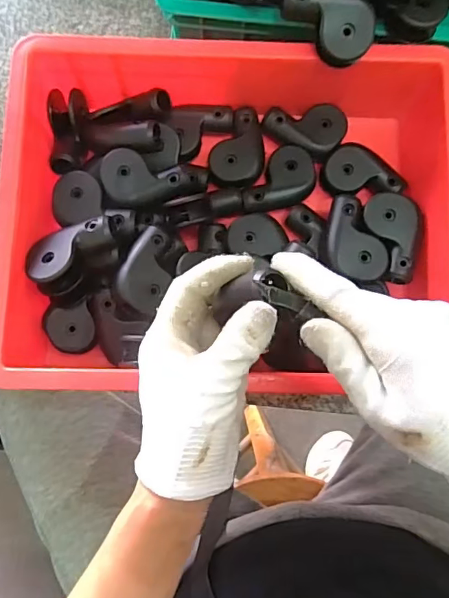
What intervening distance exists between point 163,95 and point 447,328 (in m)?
0.285

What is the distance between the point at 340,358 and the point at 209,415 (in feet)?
0.242

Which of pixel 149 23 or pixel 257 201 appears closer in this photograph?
pixel 257 201

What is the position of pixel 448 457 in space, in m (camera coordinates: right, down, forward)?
(0.108, 0.077, 0.241)

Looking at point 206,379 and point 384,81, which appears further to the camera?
point 384,81

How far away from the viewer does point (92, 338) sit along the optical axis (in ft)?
1.311

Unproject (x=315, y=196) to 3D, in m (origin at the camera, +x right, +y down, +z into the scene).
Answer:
(0.081, -0.092, 0.441)

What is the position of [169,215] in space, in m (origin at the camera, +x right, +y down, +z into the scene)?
(-0.047, -0.071, 0.418)

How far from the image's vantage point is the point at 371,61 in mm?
401

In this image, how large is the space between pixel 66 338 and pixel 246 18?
292 millimetres

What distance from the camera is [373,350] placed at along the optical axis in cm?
24.5

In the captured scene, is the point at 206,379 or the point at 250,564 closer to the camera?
the point at 206,379

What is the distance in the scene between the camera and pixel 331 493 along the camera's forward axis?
0.533m

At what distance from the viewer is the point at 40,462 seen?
0.474 metres

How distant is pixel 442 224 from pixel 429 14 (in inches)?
6.10

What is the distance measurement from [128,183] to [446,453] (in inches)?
11.43

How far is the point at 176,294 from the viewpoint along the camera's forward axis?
11.19 inches

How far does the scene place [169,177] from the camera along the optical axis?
15.54 inches

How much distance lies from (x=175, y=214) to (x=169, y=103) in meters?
0.093

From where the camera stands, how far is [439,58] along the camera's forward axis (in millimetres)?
379

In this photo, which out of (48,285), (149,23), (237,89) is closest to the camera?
(48,285)

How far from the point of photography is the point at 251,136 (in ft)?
1.398

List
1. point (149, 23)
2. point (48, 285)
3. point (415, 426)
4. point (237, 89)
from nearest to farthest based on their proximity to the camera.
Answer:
point (415, 426) → point (48, 285) → point (237, 89) → point (149, 23)
